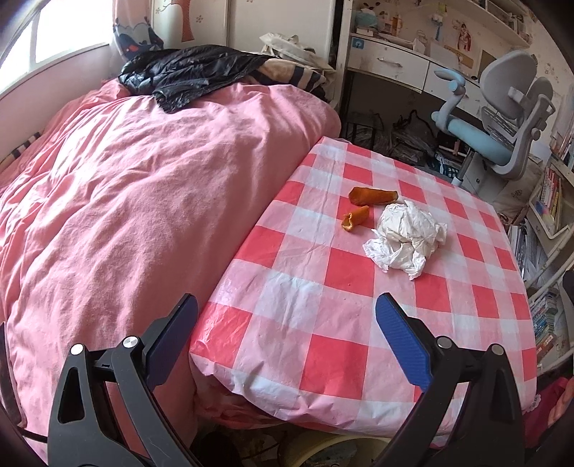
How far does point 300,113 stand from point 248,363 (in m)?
0.504

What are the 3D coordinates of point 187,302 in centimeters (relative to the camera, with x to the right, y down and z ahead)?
(-4.8, 3.3, 9.6)

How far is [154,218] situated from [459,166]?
162.3cm

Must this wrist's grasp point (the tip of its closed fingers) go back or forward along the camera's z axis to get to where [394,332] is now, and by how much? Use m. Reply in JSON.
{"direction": "back", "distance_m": 0.043}

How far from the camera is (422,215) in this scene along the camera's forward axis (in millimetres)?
251

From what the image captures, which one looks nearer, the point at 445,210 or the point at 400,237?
the point at 400,237

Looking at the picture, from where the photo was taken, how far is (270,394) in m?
0.145

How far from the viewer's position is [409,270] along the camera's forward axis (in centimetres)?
23.8

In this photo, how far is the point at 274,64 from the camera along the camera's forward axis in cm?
56.0

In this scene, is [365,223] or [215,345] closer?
[215,345]

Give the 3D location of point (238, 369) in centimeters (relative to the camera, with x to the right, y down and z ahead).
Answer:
(-3.8, 10.9, 15.2)

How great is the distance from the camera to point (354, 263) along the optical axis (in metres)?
0.245

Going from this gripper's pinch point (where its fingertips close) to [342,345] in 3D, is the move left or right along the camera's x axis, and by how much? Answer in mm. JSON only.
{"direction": "right", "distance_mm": 51}

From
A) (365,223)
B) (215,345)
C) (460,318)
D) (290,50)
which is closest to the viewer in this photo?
(215,345)

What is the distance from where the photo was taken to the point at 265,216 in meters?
0.282

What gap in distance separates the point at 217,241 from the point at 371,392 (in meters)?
0.214

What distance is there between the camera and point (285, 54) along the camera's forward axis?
74.1 centimetres

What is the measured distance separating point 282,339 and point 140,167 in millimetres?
284

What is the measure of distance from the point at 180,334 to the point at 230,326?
9.8 cm

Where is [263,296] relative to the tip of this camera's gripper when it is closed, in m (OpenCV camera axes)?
(-0.021, 0.024, 0.073)

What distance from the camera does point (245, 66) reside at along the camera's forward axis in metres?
0.534

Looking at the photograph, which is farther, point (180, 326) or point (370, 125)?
point (370, 125)

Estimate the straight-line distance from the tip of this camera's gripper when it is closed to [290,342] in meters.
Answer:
0.074

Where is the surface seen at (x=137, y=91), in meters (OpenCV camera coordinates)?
(-0.627, -0.605, 0.634)

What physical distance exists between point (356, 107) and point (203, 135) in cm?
149.2

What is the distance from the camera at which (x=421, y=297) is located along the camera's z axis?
0.217 m

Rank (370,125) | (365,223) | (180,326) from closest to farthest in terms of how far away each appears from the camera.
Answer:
(180,326) → (365,223) → (370,125)
